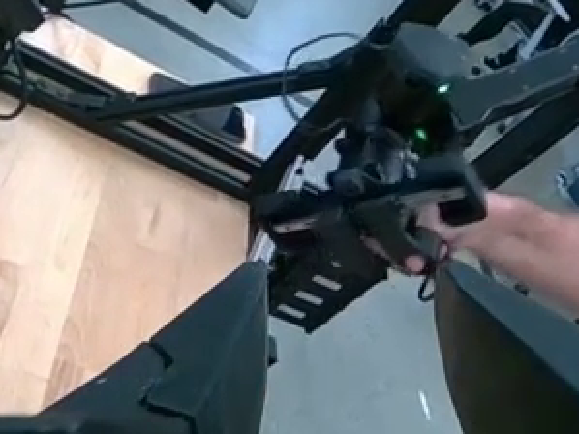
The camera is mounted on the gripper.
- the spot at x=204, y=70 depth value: 2351 millimeters.
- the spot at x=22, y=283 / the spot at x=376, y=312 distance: 1799 millimeters.
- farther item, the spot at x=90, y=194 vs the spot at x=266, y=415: The spot at x=266, y=415.
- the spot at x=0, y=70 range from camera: 681 millimeters.
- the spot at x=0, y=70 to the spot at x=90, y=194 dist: 171 millimeters.
